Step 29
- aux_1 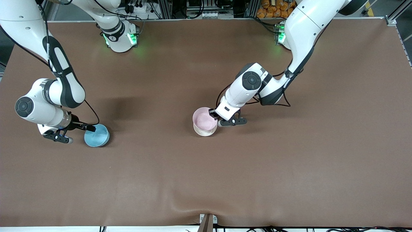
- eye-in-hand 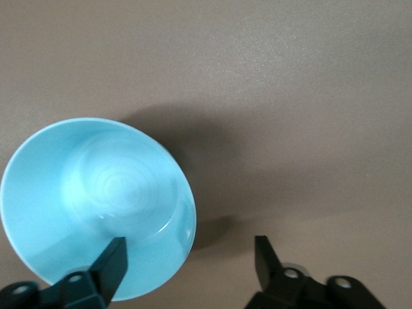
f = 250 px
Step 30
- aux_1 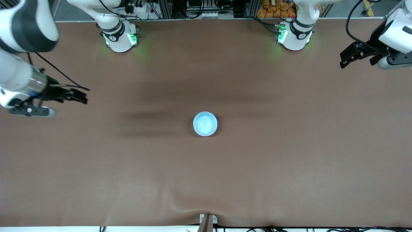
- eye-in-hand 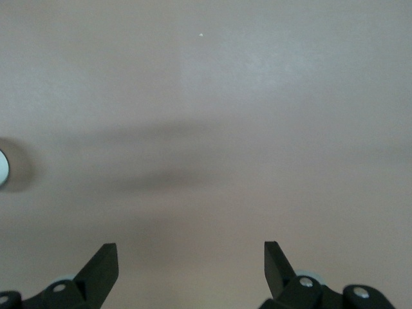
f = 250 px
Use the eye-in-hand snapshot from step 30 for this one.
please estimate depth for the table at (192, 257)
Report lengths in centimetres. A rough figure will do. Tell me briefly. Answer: Its depth is about 56 cm.
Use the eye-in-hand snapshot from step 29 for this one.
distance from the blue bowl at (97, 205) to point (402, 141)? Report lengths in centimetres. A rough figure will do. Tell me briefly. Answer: They're about 24 cm apart.
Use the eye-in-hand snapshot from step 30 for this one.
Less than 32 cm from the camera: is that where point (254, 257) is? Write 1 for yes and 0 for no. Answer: 0
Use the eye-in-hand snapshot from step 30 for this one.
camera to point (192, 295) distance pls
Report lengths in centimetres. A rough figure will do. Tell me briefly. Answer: Estimated at 59 cm.
